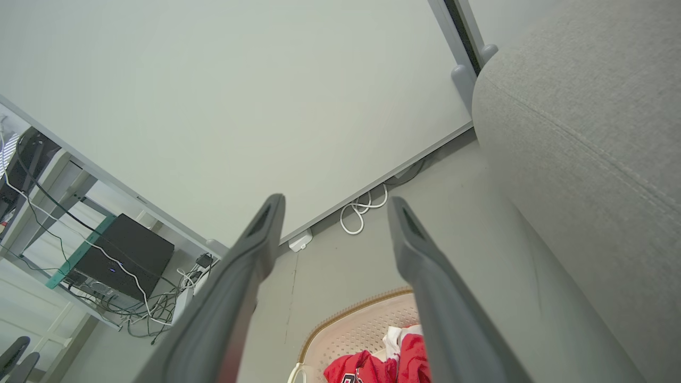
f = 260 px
Seen from the camera, the surface at (607,306) lies at a depth of 0.240 m.
Along the camera's viewing axis, the surface at (172,94) is 0.635 m out.
Between the surface at (98,304) and the surface at (405,130), the one lying at greater depth is the surface at (98,304).
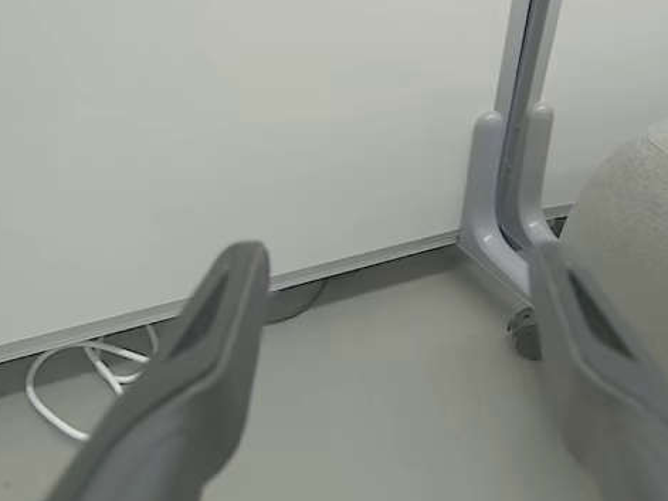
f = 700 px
Seen from the camera, the surface at (95,145) lies at a depth of 0.628 m.
Along the camera's viewing axis, the surface at (353,233) is 0.806 m out.
Between the surface at (549,490) and the surface at (379,165), the one lying at greater depth is the surface at (379,165).
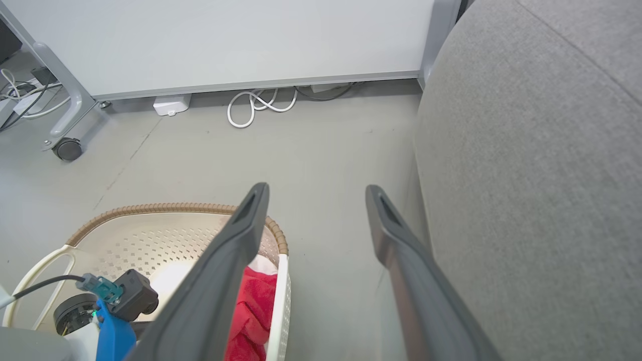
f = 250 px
Seen from the camera, the surface at (217,100) lies at a depth of 0.735 m.
Along the camera's viewing axis, the surface at (581,122) is 0.119 m out.
Between the surface at (279,108) and the surface at (465,230), the one lying at greater depth is the surface at (279,108).
